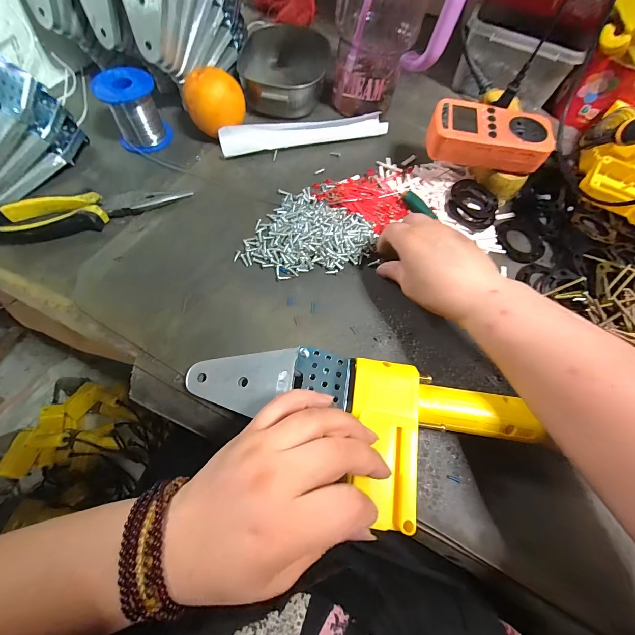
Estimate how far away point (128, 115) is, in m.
0.34
